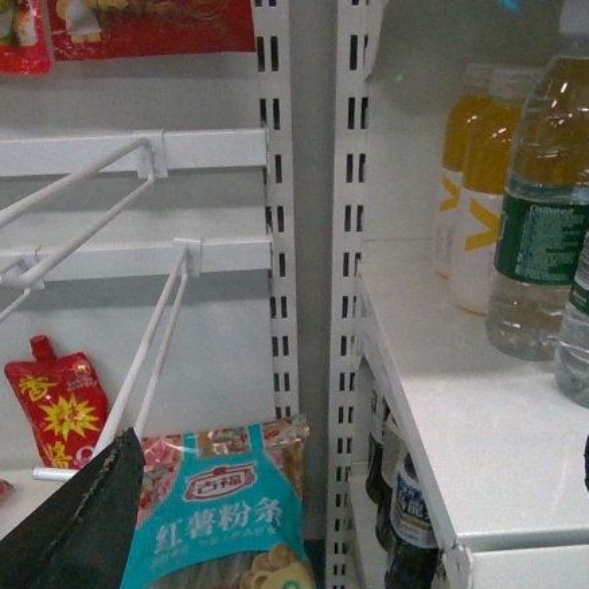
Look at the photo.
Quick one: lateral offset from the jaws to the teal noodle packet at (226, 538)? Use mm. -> 85 to the left
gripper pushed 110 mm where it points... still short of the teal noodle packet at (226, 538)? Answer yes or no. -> yes
